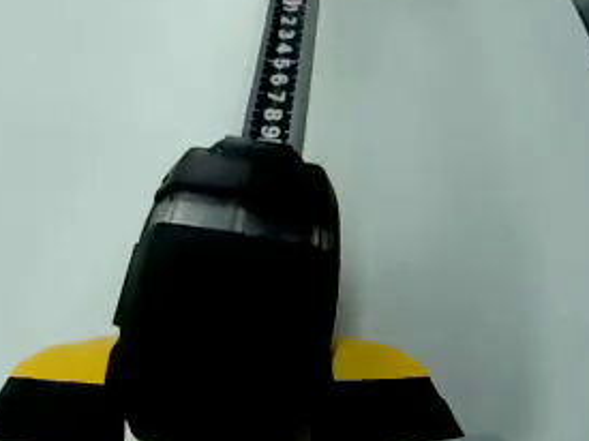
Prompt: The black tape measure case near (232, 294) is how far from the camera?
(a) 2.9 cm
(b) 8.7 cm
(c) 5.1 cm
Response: (b) 8.7 cm

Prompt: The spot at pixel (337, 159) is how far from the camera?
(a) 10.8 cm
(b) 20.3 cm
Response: (b) 20.3 cm

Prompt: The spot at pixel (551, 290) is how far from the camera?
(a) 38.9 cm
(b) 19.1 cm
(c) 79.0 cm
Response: (b) 19.1 cm

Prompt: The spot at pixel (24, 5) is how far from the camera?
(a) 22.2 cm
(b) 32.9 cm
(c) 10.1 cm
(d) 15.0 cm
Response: (a) 22.2 cm

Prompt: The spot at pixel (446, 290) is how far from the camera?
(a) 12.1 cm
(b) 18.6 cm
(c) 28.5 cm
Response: (b) 18.6 cm

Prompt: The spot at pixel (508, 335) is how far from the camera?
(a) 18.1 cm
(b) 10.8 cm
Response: (a) 18.1 cm

